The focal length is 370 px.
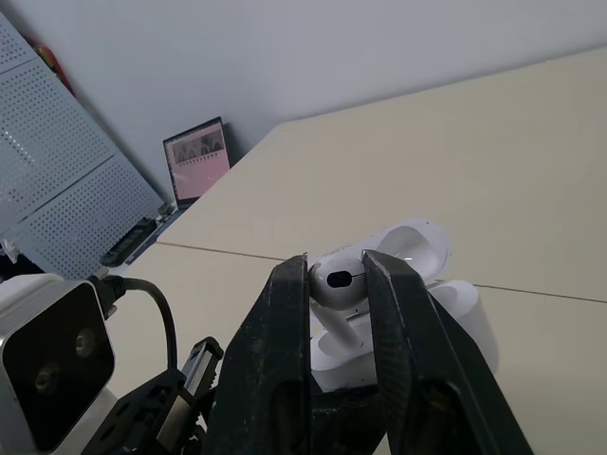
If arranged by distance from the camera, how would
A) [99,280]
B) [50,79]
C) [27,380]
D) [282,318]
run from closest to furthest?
[282,318]
[27,380]
[99,280]
[50,79]

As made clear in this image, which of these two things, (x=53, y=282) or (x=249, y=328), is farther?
(x=53, y=282)

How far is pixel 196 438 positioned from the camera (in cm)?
13.9

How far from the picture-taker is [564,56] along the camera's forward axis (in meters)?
0.51

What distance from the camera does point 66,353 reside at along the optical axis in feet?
0.39

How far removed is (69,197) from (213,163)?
2.194 feet

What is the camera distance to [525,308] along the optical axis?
0.805 feet

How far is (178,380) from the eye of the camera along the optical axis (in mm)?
145

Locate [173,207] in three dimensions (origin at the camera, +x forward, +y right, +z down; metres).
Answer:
(1.330, -0.471, -0.083)

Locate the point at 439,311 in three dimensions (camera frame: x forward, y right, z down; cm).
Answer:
(7.1, 2.6, 1.6)

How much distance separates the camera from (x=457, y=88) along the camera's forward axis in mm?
593

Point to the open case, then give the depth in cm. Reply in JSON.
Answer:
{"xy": [477, 321], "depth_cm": 9.5}

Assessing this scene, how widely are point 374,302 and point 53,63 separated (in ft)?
5.13

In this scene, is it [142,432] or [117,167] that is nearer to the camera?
[142,432]

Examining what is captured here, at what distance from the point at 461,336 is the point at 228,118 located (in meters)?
0.98

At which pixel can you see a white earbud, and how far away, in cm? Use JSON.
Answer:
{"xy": [334, 281], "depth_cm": 9.6}

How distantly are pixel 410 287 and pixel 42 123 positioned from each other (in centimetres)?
153.4

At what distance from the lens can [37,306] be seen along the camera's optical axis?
0.371 ft

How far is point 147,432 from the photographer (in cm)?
12.4
